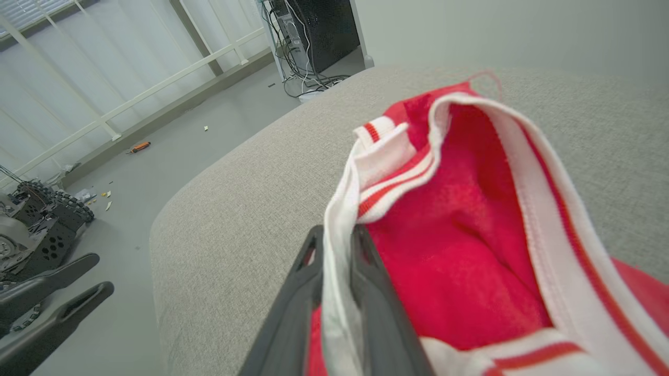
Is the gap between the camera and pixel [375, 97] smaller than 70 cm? yes
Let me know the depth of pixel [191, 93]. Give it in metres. Looks like 1.750 m.
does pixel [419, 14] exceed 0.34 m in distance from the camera yes
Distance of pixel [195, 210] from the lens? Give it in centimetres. Close to 31.6 cm.
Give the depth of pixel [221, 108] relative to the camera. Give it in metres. Its depth is about 1.706 m.
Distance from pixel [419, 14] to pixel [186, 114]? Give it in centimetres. I'd say 169.4 cm.
